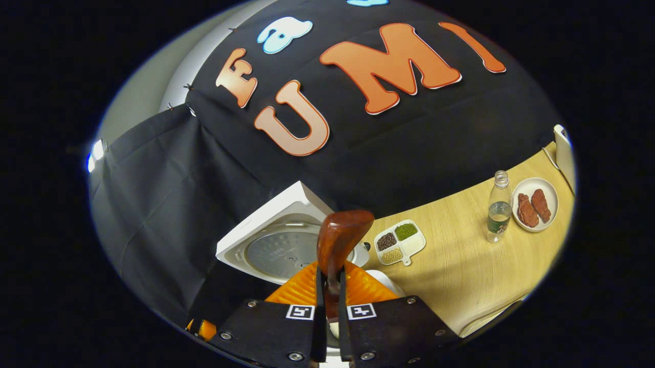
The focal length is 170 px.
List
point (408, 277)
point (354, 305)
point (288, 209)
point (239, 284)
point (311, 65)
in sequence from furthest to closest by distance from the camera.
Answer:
1. point (239, 284)
2. point (311, 65)
3. point (408, 277)
4. point (288, 209)
5. point (354, 305)

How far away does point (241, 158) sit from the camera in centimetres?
90.3

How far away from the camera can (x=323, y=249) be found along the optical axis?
4.01 inches

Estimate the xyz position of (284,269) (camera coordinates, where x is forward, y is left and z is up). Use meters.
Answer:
(0.258, 0.079, -0.168)

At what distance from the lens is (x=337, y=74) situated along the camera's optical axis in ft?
1.308

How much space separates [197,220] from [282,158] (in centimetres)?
57.2

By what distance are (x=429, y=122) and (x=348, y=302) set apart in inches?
21.66

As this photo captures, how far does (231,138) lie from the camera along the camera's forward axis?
813mm

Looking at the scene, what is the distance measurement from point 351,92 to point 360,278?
0.534 metres

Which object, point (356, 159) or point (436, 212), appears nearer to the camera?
point (436, 212)

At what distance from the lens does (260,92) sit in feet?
1.775

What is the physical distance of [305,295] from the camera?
0.080 m

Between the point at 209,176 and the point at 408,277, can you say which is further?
the point at 209,176

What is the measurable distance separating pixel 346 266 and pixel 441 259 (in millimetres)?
387

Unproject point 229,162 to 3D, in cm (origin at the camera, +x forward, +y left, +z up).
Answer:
(91.5, 63.4, 18.8)

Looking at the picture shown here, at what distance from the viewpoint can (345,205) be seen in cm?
84.4

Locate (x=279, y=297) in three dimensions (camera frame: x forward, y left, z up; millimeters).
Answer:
(75, 29, -75)

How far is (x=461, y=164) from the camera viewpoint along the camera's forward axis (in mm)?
444

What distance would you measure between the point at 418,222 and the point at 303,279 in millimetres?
533

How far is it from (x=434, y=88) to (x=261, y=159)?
0.873 meters

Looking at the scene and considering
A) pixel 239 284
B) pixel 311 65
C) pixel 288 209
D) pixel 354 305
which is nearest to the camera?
pixel 354 305

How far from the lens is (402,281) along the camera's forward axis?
1.149 ft

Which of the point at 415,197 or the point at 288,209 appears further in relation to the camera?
the point at 415,197
